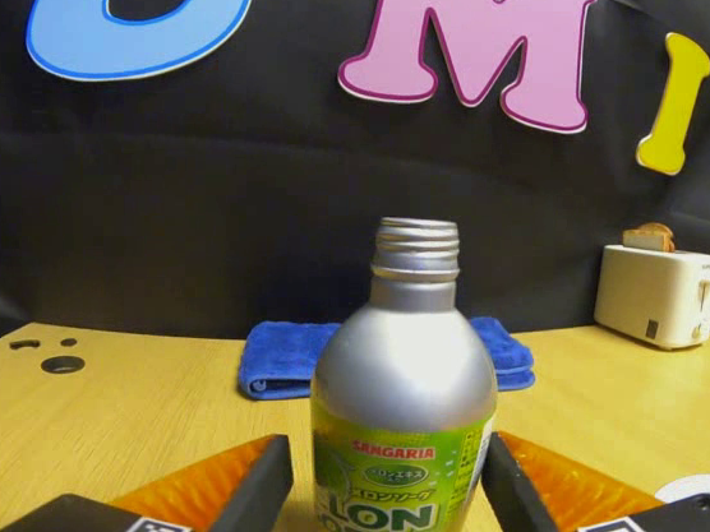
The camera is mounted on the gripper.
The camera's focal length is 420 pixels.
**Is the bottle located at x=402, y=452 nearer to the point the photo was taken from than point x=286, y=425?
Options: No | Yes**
Yes

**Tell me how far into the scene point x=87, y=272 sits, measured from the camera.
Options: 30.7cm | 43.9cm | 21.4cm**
43.9cm

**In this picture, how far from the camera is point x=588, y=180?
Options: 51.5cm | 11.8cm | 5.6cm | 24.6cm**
51.5cm

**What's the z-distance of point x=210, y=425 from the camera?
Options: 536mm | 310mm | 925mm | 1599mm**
310mm

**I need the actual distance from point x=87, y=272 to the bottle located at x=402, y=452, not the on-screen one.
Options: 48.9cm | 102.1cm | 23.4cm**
48.9cm

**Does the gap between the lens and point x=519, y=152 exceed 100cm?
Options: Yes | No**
No

